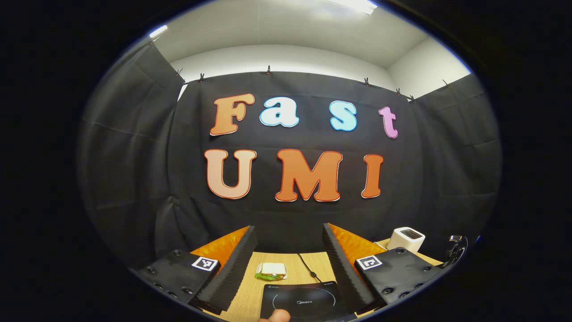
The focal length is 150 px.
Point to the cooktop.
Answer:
(304, 299)

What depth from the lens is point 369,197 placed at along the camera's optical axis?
0.752 meters

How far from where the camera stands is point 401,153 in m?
0.787

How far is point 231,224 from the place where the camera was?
2.360 feet

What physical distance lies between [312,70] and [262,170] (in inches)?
50.48

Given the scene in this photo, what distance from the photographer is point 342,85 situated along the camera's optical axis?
885 mm

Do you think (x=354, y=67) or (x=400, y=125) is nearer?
(x=400, y=125)

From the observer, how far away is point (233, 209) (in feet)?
2.358

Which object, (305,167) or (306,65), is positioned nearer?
(305,167)

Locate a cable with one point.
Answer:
(306, 268)

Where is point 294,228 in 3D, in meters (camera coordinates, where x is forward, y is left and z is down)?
(0.733, -0.051, 0.430)

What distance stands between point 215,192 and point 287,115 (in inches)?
25.66

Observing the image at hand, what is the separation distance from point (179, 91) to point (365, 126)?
141.4cm

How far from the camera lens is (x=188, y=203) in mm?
693

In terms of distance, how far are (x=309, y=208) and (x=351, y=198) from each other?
25.4cm

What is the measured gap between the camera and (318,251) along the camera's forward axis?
0.727 metres

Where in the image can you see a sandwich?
(270,270)

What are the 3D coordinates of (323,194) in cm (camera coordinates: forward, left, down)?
(73.9, -20.7, 20.1)

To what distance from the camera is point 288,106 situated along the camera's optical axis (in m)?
0.829
